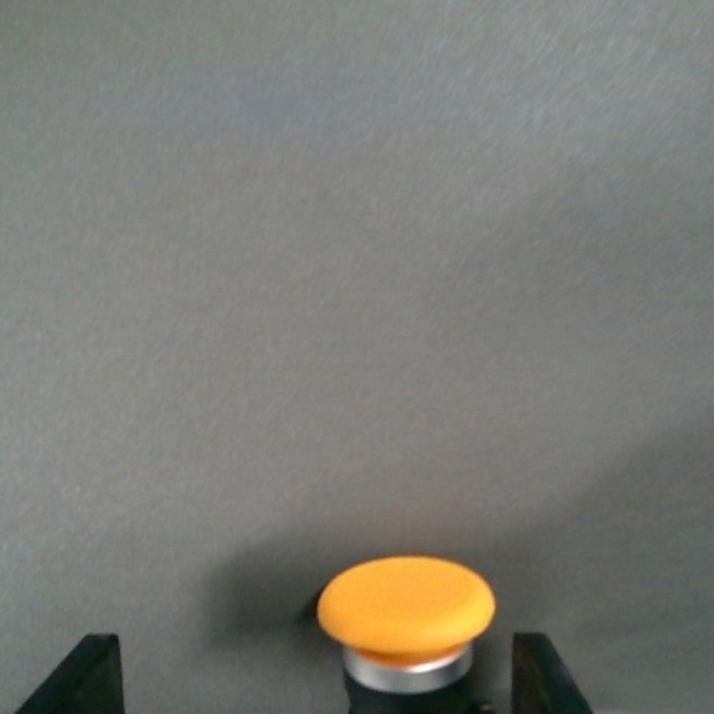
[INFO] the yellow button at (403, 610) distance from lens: 14.5 centimetres
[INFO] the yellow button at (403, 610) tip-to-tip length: 3.9 centimetres
